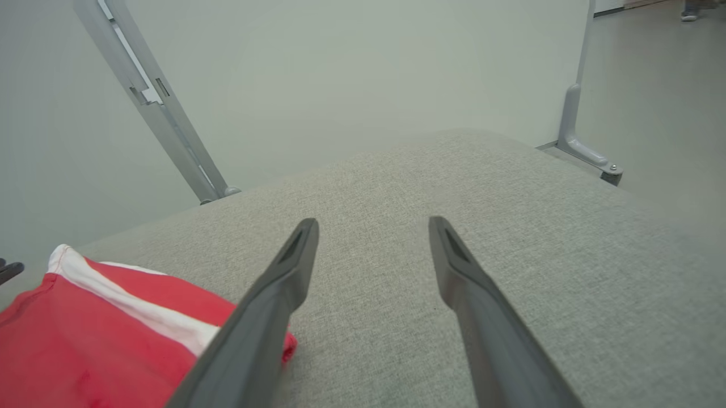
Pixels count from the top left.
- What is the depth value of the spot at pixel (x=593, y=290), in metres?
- 0.163 metres
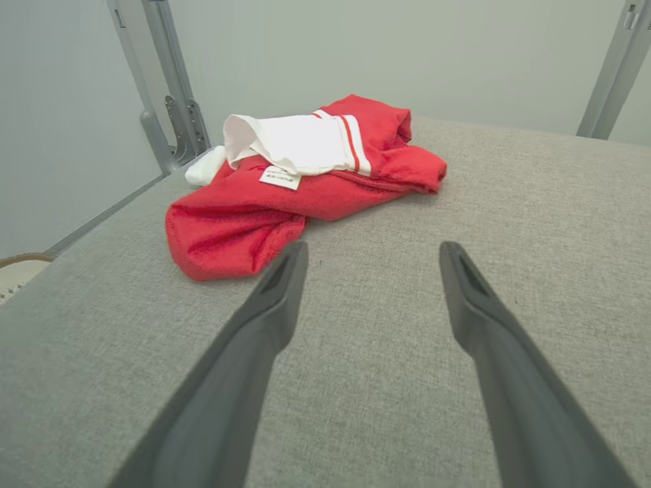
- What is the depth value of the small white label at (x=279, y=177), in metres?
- 0.233 metres
